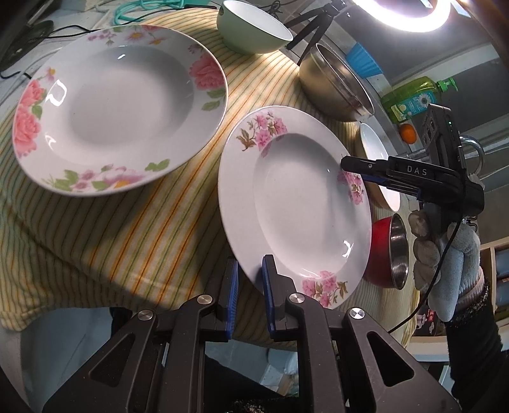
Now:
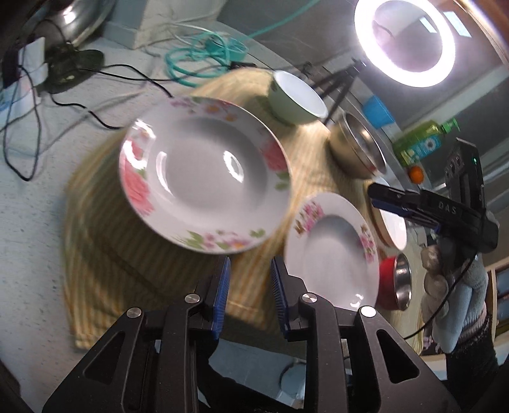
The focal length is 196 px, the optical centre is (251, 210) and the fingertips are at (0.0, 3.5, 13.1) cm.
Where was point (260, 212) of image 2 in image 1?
[174, 138]
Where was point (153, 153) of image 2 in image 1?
[58, 92]
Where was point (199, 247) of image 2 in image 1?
[68, 188]
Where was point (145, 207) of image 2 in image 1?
[27, 149]
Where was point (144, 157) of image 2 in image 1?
[47, 97]
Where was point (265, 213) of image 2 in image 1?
[181, 138]
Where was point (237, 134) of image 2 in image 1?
[163, 58]
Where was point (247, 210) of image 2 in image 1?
[160, 138]
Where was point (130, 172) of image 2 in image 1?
[26, 114]
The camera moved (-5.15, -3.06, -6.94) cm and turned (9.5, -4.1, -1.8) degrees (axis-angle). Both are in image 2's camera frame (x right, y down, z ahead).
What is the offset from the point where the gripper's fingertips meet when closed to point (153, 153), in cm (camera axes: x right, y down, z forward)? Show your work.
Same point in image 1: (58, 92)
Lens distortion: too large to triangulate
Estimated depth ≈ 16.8 cm
Right of the camera ≈ -9.5 cm
Down from the camera ≈ -5.6 cm
From the fingertips = (right, down, depth) − fingertips = (-9.5, -5.6, 16.8) − (0.0, 3.5, 13.1) = (-9.5, -9.1, 3.7) cm
Between the fingers? no
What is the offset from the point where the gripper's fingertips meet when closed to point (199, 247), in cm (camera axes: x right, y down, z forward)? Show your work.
Same point in image 1: (68, 188)
Lens distortion: too large to triangulate
Estimated depth ≈ 14.6 cm
Right of the camera = (x − centre x) × depth / focal length = (199 − 251) × 14.6 / 196 = -3.9 cm
Down from the camera = (y − centre y) × depth / focal length = (247 − 210) × 14.6 / 196 = 2.8 cm
From the fingertips = (right, down, depth) − fingertips = (-3.9, 2.8, 14.6) − (0.0, 3.5, 13.1) = (-3.9, -0.7, 1.5) cm
Between the fingers? no
